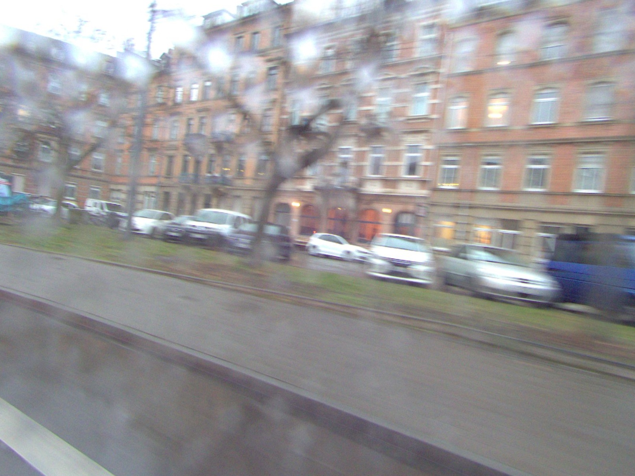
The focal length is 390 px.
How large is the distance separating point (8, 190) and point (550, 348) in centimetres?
2908

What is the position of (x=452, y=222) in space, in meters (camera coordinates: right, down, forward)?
(7.91, -0.85, 22.79)

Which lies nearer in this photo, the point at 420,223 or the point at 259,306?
the point at 259,306

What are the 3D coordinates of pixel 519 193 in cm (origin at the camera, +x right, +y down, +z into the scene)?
(1084, -231, 2077)

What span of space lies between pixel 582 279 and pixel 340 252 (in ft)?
47.1

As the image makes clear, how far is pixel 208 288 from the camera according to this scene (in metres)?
8.06

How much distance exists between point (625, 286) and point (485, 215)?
14388 millimetres

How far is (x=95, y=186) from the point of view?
154 feet

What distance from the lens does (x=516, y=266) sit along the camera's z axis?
9578 millimetres

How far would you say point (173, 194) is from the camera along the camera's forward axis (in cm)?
3963

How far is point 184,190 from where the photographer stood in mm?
37589

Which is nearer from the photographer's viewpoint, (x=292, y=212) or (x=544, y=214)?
(x=544, y=214)

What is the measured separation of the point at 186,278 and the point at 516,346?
6.63 metres

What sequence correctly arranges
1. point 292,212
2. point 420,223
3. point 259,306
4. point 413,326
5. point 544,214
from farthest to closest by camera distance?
1. point 292,212
2. point 420,223
3. point 544,214
4. point 259,306
5. point 413,326

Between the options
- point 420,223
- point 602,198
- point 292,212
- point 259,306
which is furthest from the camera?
point 292,212

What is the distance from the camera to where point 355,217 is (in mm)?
26623

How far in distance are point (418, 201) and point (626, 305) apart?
53.3 feet

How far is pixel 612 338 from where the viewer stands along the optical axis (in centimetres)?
568

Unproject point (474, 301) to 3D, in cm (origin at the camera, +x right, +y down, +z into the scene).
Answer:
(349, 136, 856)

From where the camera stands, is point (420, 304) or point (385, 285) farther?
point (385, 285)

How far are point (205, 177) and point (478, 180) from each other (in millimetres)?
24384

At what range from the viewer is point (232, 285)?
8.24 meters

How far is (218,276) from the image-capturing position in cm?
903
